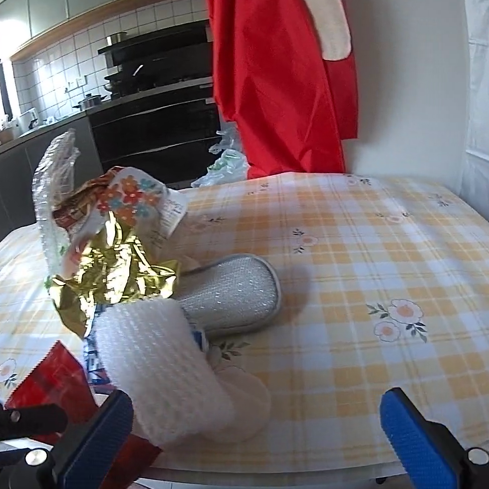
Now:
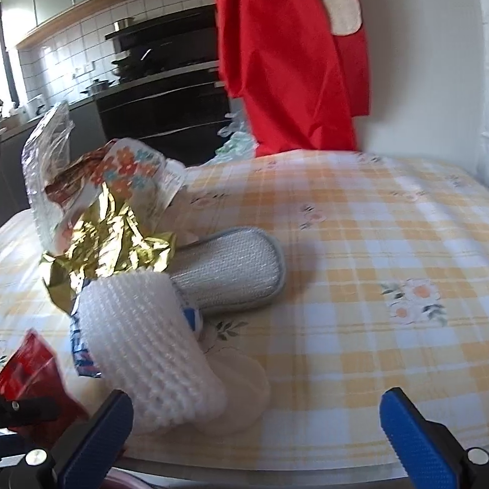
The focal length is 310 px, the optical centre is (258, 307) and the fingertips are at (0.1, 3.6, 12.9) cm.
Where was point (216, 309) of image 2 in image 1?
[220, 331]
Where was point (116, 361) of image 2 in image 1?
[137, 381]
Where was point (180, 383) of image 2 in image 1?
[195, 399]
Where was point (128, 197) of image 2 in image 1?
[133, 225]
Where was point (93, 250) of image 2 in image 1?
[101, 275]
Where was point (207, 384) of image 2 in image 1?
[218, 399]
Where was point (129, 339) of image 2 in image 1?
[148, 361]
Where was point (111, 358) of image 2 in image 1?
[132, 378]
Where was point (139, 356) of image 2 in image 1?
[158, 376]
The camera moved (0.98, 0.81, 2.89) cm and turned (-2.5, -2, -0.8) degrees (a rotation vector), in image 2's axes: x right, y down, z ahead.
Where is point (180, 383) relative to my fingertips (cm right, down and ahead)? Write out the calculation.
Same point in image 1: (195, 399)
Lens distortion: small
Corrected for the turn = (195, 399) rotated by (2.5, 2, 0.8) degrees = (206, 383)
Shift in x = 206 - 180 = 26 px
Pixels from centre = 206 - 258 = -52 px
Depth = (focal length * move right - pixels from centre * move ahead) / shift = (310 * 0.98 - (-52) * 2.89) / 26 = (303.8 - (-150.28)) / 26 = 454.08 / 26 = 17.5 cm
Right of the camera: about -4.6 cm
Down from the camera: about 4.5 cm
From the fingertips = (right, down, depth) - fingertips = (-4.6, 4.5, 17.5) - (0.1, 3.6, 12.9) = (-4.7, 0.9, 4.6) cm
Would the fingertips close on that exact spot? no
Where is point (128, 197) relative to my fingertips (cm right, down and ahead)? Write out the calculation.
Same point in image 1: (133, 225)
Lens distortion: too large to triangulate
Depth by eye: about 29.7 cm
Right of the camera: about -14.0 cm
Down from the camera: about -11.8 cm
From the fingertips = (right, down, depth) - fingertips = (-14.0, -11.8, 29.7) - (0.1, 3.6, 12.9) = (-14.1, -15.4, 16.8) cm
Would the fingertips close on that exact spot? no
